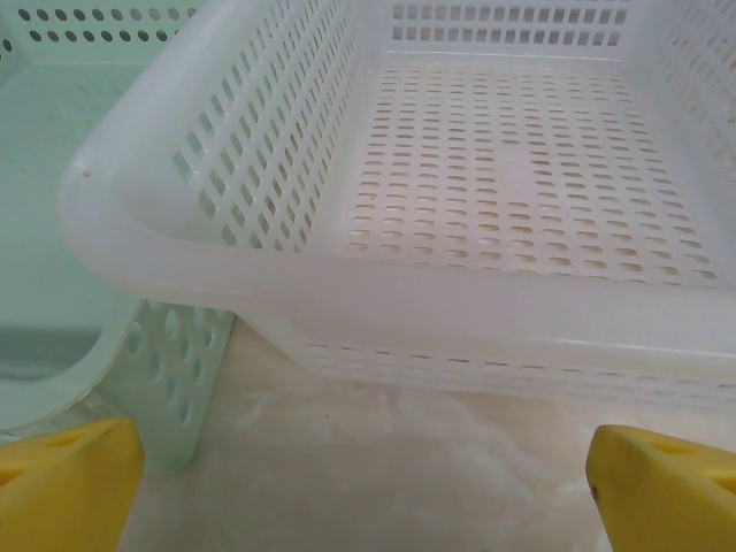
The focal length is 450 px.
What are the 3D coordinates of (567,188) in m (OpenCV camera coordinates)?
(0.116, -0.051, 0.251)

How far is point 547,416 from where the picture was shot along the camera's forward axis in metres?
0.17

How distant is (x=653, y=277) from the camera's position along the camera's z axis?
0.685 ft

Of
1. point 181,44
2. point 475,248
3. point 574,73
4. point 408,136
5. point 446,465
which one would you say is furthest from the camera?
point 574,73

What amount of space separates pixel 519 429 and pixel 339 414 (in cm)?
6.7

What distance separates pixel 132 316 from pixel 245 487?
0.08m

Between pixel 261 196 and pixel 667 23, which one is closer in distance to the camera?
pixel 261 196

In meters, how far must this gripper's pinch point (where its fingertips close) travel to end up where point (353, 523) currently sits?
0.07

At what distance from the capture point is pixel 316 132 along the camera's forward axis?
0.23m

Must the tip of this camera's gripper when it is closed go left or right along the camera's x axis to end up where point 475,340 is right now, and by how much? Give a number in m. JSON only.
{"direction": "right", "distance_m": 0.021}

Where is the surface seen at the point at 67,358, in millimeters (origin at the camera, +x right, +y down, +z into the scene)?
(-124, 33, 190)

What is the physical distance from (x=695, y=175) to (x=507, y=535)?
220 millimetres

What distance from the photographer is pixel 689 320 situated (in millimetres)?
82

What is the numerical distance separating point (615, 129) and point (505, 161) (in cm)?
7.8

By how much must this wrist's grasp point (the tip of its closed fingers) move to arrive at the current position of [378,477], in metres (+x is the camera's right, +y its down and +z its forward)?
(0.006, 0.035, 0.064)

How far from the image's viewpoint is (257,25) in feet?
0.57

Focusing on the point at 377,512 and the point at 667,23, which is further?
the point at 667,23

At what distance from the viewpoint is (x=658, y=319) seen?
0.08 meters

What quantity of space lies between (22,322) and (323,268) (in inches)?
7.32

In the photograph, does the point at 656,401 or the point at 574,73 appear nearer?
the point at 656,401

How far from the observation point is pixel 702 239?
218 mm

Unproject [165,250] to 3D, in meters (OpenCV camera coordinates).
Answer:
(-0.040, -0.006, 0.092)

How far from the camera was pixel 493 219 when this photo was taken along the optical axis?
0.24 metres

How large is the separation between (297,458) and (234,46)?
0.15 metres

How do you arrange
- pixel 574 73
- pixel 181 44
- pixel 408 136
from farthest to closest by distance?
1. pixel 574 73
2. pixel 408 136
3. pixel 181 44

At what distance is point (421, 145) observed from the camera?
11.23 inches

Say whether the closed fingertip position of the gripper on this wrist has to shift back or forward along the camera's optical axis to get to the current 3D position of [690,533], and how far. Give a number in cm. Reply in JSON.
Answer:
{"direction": "back", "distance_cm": 2.7}
